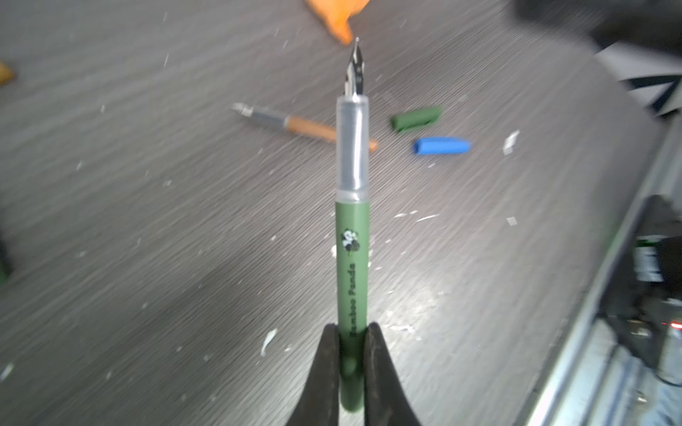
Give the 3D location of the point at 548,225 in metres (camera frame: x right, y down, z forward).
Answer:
(0.213, 0.023, 0.256)

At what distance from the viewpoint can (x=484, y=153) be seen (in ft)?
0.85

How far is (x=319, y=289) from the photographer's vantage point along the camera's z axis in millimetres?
180

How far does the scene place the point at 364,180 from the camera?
7.6 cm

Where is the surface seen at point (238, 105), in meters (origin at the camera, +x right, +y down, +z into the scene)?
(-0.095, -0.078, 0.202)

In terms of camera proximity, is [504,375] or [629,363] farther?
[629,363]

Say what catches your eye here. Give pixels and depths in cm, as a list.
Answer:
- blue cap (441,145): 23.3 cm
- brown pen (295,123): 20.0 cm
- green pen (352,258): 7.9 cm
- green cap (416,119): 23.5 cm

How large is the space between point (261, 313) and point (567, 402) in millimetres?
269

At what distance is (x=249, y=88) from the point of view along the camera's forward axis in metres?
0.21

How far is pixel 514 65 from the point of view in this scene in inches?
12.37

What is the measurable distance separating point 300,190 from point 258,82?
101 mm

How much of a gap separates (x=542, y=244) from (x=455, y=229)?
10.3 cm

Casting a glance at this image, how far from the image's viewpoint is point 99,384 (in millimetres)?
137

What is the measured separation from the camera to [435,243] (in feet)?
0.71

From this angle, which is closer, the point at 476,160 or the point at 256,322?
the point at 256,322

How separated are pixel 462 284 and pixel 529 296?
0.07m

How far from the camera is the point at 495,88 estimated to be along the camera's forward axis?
0.29 m

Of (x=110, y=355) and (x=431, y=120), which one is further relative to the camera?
(x=431, y=120)
